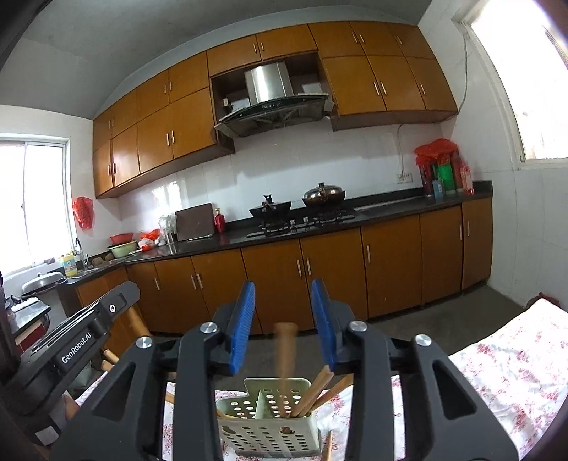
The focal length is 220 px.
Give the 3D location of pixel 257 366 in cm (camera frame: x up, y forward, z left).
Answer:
(-83.0, 114.4, 15.9)

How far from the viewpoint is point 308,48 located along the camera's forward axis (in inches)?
48.86

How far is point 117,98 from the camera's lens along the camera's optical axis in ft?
4.91

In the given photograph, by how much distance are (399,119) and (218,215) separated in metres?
1.73

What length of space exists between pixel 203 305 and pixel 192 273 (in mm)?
245

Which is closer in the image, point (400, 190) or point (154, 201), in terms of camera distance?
point (400, 190)

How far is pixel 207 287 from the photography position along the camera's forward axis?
1.40m

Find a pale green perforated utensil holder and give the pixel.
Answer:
(266, 421)

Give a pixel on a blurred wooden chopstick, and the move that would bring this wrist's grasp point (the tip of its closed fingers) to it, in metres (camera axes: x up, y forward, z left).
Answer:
(284,354), offset (-0.726, 1.063, -0.002)

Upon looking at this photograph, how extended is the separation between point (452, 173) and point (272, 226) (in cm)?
152.3

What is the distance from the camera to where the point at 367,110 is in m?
1.28

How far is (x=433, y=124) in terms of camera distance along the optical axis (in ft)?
5.00

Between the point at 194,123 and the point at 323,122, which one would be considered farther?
the point at 323,122

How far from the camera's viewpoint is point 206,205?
1851 mm

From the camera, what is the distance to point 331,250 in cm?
126.8

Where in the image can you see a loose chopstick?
[329, 442]

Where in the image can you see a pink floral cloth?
(507,369)

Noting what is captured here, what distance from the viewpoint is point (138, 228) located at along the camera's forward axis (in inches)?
80.60

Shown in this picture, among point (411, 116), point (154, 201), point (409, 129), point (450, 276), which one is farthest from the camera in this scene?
point (154, 201)

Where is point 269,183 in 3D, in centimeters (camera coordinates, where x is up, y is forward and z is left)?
(39.1, 180.2, 11.7)

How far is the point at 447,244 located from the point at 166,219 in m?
2.31
